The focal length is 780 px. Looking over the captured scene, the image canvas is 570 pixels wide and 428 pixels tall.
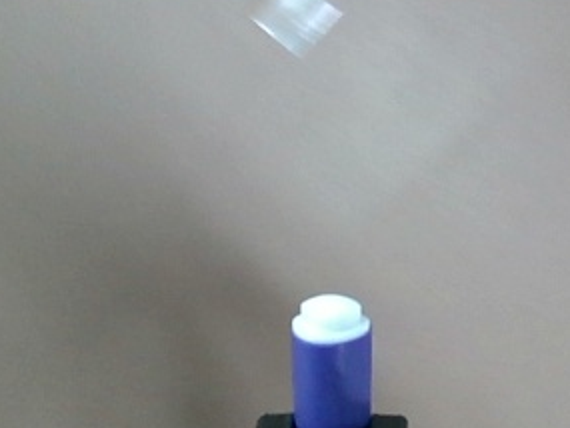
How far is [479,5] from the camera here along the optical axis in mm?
342

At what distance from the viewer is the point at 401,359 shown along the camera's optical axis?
0.360 metres

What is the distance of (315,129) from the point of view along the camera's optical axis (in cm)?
35.0

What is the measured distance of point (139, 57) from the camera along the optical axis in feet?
1.145

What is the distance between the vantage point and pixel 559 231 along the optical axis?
0.352 m

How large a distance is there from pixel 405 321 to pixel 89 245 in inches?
5.76

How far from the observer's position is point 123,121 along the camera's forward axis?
35.2 centimetres

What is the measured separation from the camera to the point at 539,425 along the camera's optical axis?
36.2cm

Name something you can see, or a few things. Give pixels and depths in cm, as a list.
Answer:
- pen [331, 393]: 15.1 cm

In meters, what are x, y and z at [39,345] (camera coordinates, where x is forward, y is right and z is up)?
(0.363, -0.108, -0.058)

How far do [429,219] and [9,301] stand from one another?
19.1 centimetres

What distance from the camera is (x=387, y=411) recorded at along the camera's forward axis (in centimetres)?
36.3

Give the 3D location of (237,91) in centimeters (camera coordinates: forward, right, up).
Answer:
(34.9, -2.1, 5.5)

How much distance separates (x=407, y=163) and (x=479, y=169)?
3.4 cm

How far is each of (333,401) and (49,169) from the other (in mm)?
239
